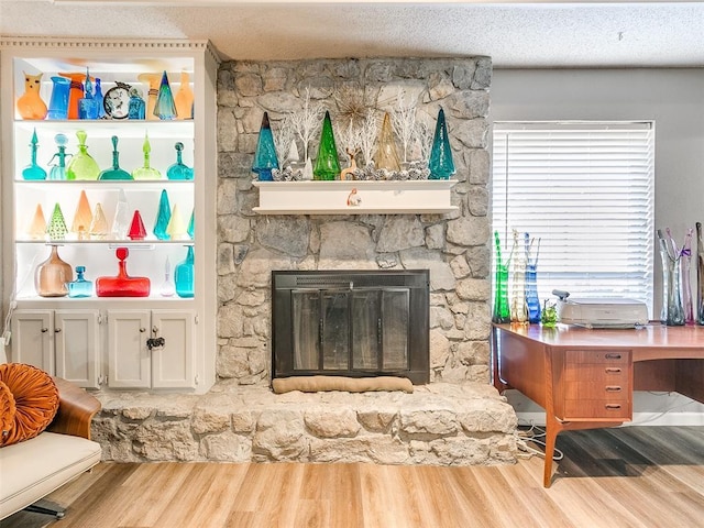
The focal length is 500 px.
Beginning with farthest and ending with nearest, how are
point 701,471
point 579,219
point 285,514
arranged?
1. point 579,219
2. point 701,471
3. point 285,514

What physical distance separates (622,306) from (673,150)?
1.22 m

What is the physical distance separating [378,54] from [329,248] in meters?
1.22

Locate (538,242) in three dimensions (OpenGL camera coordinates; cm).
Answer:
(123, 14, -332)

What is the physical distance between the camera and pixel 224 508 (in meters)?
2.21

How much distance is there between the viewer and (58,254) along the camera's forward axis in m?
3.04

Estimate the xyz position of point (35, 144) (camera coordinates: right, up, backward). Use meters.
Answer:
(-1.86, 0.70, -2.96)

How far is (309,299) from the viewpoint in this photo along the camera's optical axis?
10.2 feet

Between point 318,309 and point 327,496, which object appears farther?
point 318,309

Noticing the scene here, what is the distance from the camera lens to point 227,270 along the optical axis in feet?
10.2

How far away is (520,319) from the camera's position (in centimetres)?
315

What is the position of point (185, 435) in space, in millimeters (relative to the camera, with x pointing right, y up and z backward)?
(-891, -915, -2691)

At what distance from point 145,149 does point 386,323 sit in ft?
5.91

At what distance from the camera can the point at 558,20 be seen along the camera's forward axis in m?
2.60

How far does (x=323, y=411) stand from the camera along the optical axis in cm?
268

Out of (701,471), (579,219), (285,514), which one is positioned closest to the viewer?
(285,514)

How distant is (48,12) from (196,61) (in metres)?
0.73

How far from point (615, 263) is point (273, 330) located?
2288 millimetres

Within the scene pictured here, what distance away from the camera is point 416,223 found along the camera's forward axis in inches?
123

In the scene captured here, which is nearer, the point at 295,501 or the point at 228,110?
the point at 295,501

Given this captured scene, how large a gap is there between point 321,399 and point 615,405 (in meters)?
1.49

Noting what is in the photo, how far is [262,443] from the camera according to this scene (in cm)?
267

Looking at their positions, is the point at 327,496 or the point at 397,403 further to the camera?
the point at 397,403
